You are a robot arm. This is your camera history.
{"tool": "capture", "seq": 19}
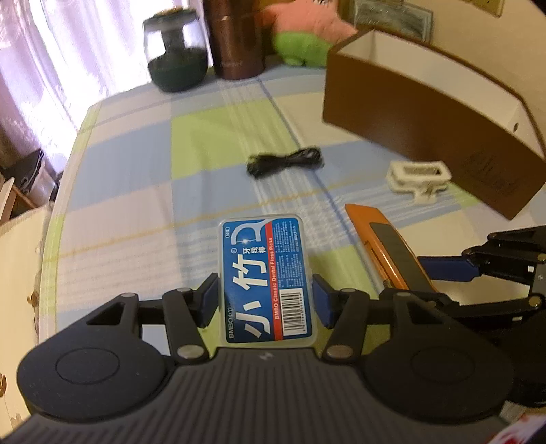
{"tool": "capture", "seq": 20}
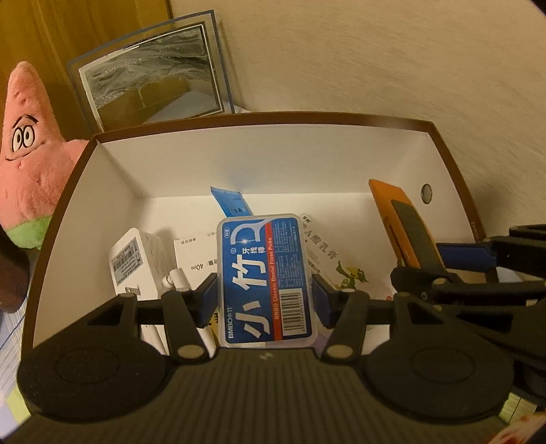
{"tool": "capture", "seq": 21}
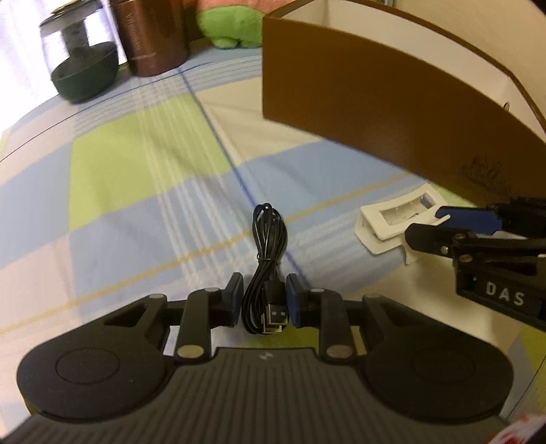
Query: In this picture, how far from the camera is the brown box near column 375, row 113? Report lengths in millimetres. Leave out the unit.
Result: 197
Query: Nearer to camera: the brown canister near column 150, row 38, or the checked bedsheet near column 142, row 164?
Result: checked bedsheet
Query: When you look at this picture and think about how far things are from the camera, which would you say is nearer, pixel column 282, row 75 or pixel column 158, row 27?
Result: pixel column 282, row 75
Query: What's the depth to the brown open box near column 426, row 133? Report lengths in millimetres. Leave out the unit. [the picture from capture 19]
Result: 262
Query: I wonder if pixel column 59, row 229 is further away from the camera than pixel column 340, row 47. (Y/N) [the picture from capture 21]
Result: Y
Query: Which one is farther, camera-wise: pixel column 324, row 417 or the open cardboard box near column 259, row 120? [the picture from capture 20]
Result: open cardboard box near column 259, row 120
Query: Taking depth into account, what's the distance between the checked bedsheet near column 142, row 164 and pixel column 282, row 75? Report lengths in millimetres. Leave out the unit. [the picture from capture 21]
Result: 158
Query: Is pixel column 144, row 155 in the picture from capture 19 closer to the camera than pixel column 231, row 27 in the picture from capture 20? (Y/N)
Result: N
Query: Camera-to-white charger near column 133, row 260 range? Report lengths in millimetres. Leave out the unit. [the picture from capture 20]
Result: 212
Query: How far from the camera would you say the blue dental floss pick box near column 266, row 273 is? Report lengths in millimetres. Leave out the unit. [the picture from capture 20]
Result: 140
